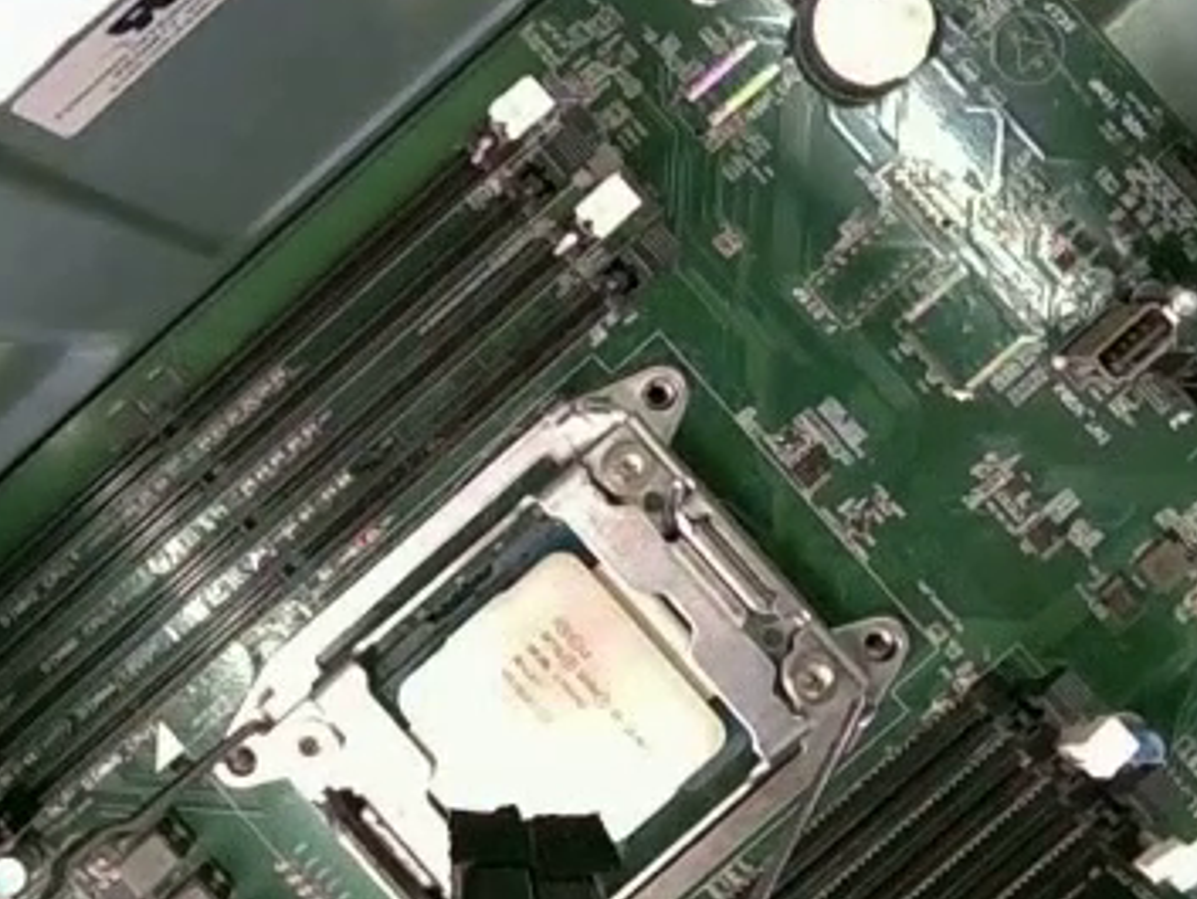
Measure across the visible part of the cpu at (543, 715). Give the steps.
Physical size ≈ 4.3 cm
Opposite edges: (466, 624), (639, 828)
Apparent size = √((639 - 466)² + (828 - 624)²) = 267 px
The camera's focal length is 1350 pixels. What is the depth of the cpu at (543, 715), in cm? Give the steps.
Distance = focal length · physical size / apparent size = 1350 · 4.3 / 267 = 21.7 cm
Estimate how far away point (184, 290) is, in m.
0.217
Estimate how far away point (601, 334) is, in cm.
22.6
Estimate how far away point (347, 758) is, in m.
0.224
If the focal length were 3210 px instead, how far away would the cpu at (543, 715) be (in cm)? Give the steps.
Distance = focal length · physical size / apparent size = 3210 · 4.3 / 267 = 51.7 cm
